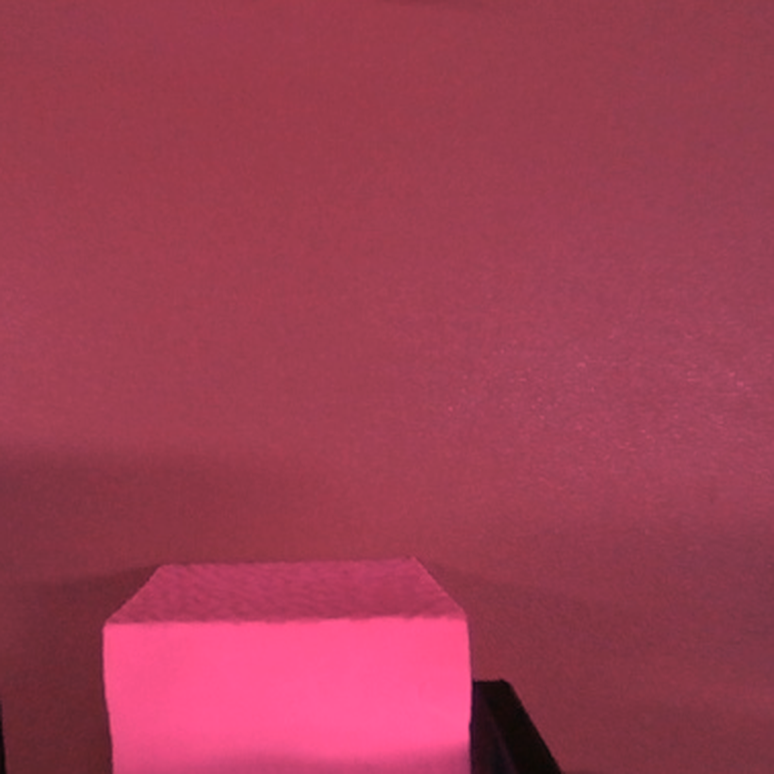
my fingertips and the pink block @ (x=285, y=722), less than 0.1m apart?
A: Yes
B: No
A

